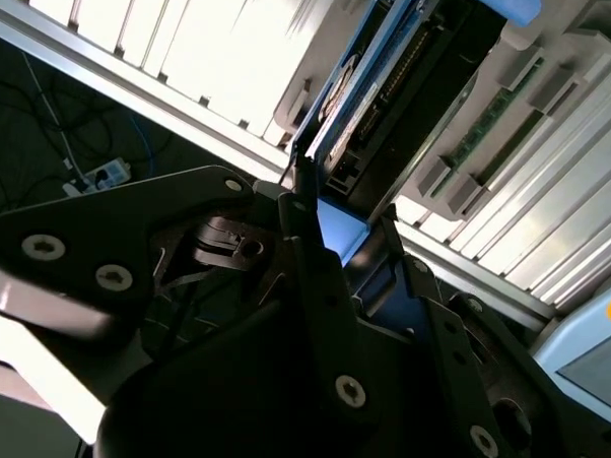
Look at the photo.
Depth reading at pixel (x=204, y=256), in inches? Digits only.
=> 4.1
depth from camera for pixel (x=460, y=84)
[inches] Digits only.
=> 4.9
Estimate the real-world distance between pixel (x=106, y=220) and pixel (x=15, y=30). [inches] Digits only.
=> 14.1
